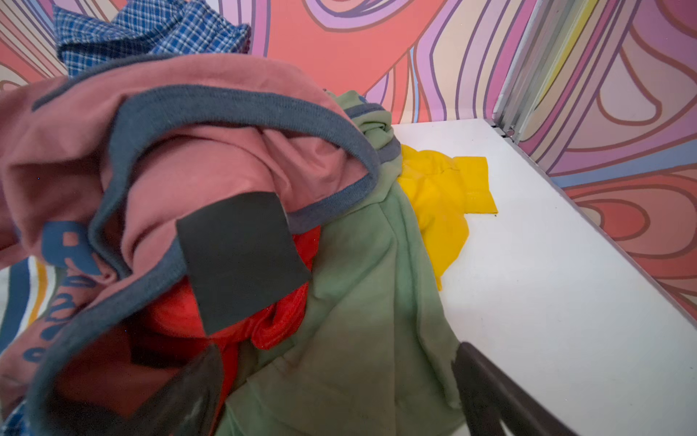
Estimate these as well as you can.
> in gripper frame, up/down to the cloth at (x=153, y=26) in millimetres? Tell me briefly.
You need 120 mm up.
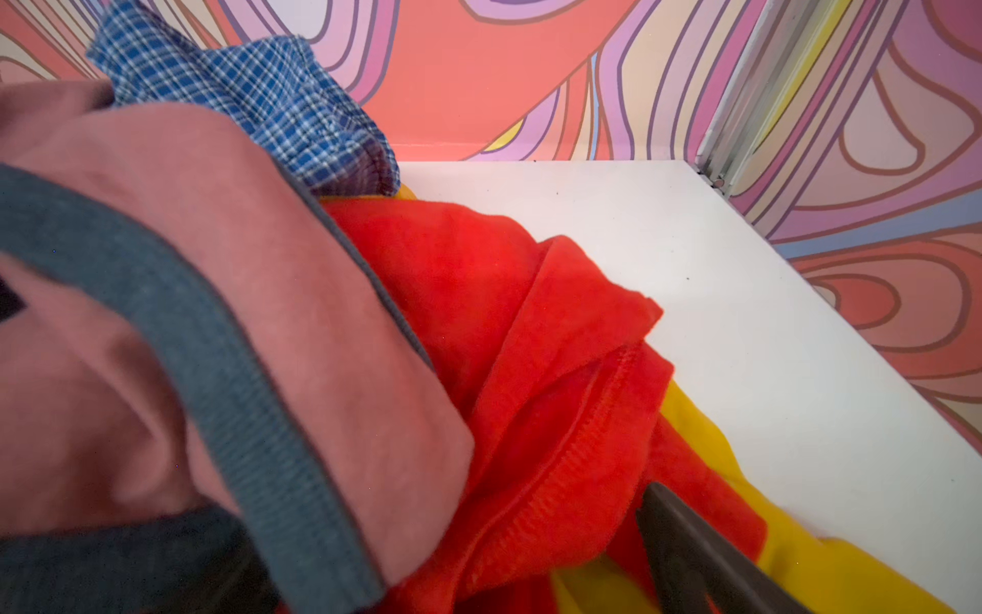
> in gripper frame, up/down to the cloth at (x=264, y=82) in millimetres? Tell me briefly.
You need 101 mm up.
